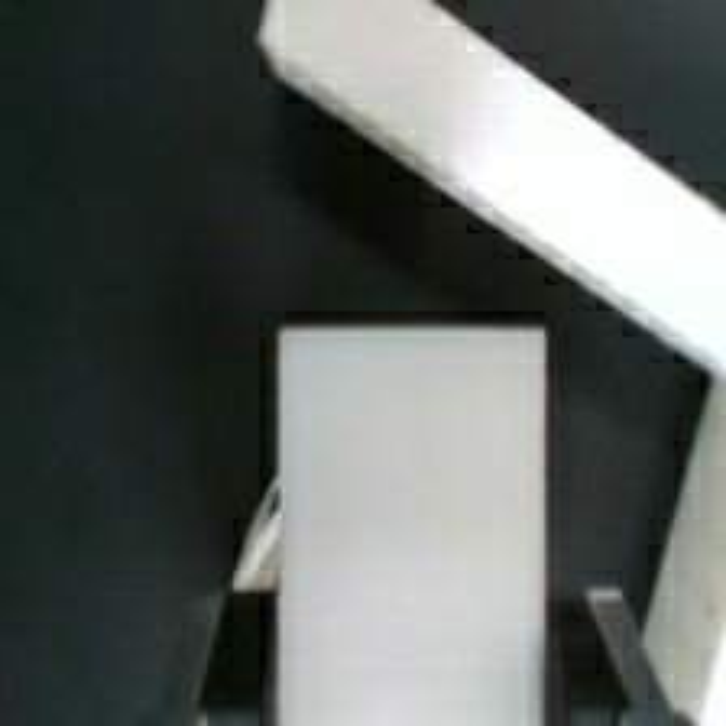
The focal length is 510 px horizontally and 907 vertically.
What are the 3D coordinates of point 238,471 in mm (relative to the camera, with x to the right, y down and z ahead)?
(-42, 21, 166)

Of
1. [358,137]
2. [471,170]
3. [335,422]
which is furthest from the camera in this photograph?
[358,137]

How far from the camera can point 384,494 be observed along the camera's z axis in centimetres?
7.8

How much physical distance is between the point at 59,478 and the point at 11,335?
1.15 inches

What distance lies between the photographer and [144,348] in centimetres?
16.2

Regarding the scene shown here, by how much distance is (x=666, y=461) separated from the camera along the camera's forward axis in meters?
0.168

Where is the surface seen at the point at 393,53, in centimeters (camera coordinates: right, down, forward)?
(0.6, -4.1, 12.4)

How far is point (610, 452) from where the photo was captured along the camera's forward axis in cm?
16.7

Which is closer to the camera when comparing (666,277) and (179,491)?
(666,277)

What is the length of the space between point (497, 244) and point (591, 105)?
0.036 metres

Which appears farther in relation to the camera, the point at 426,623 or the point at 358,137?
the point at 358,137

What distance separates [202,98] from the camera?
156mm

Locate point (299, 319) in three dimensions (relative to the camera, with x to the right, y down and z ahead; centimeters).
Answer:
(-2.2, -0.7, 16.2)

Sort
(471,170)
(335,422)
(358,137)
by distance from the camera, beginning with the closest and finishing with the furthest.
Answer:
(335,422)
(471,170)
(358,137)

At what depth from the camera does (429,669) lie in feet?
0.260

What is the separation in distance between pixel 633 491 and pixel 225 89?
0.149 meters

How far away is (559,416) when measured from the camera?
16.6cm

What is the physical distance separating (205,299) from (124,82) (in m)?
0.043

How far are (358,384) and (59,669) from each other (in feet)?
0.492

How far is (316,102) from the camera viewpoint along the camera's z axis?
15.6 centimetres

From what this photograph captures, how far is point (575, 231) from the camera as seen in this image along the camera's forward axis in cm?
13.0

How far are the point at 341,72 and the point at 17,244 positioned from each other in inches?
4.32

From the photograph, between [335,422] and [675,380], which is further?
[675,380]
